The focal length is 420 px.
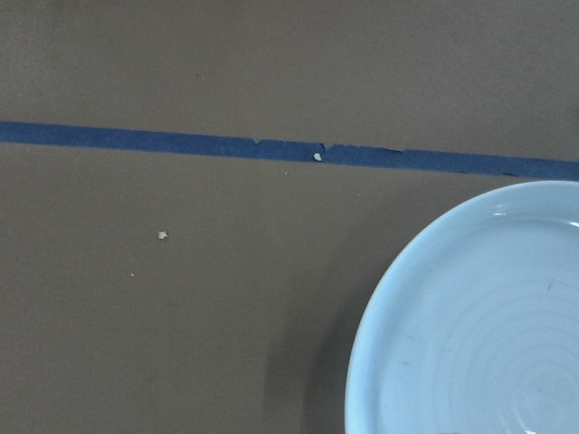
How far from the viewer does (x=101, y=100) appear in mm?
190

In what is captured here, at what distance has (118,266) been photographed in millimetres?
180

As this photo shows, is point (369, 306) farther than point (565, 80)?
No

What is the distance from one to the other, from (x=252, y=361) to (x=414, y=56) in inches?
6.33

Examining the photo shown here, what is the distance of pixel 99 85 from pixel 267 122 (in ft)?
0.26

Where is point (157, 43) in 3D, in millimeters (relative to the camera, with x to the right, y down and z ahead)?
(-61, -82, 196)

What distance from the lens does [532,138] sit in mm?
202

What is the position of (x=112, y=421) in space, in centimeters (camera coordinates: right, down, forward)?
(-7.2, 8.3, 17.0)

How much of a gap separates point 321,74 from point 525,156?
0.10 metres

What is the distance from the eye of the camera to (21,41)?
0.629ft

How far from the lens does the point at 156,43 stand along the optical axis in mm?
196

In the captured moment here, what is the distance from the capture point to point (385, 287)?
6.62 inches

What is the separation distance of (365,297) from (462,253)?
0.147 feet

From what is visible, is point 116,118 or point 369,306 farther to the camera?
point 116,118

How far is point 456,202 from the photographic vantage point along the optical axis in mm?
195

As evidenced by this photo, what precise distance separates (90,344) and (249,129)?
4.52 inches

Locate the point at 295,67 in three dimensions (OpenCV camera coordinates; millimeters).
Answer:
(3, -72, 199)

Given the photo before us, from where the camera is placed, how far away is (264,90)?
196 millimetres

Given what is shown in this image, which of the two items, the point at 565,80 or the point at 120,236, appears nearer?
the point at 120,236

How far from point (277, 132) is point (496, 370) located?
0.14 metres

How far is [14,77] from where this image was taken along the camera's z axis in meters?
0.19
